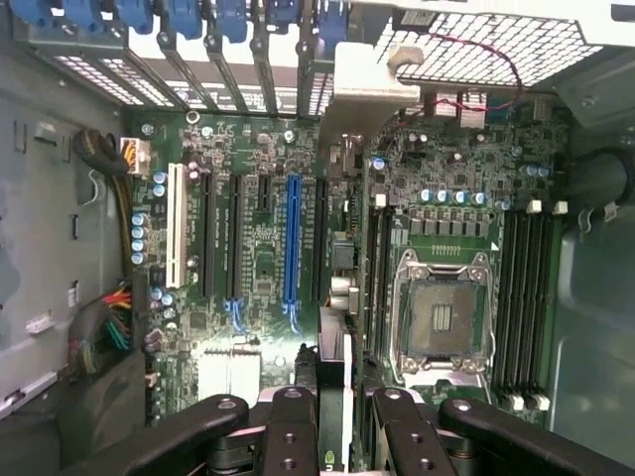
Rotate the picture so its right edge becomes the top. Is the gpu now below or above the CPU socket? below
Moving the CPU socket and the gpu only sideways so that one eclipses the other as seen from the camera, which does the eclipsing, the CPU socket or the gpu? the gpu
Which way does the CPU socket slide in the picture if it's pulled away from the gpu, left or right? right
